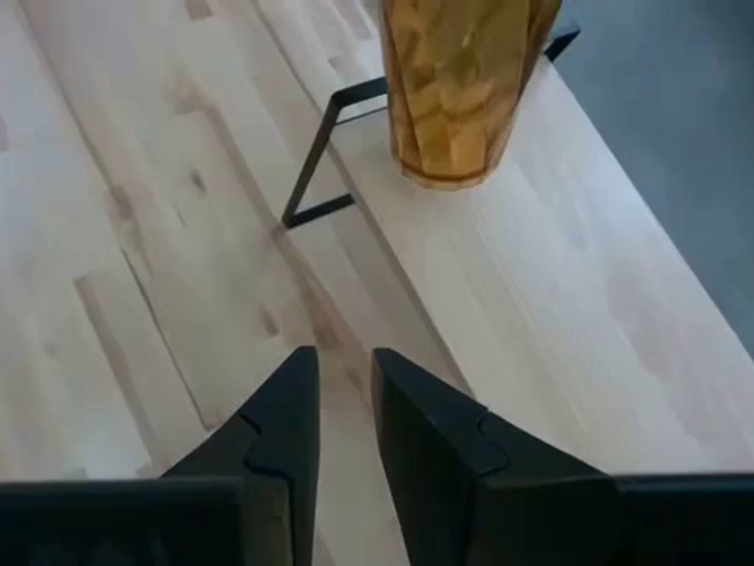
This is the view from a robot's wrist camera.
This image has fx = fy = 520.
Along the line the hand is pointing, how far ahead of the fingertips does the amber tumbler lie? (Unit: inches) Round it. Around 6 inches
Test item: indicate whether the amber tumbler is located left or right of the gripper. Right
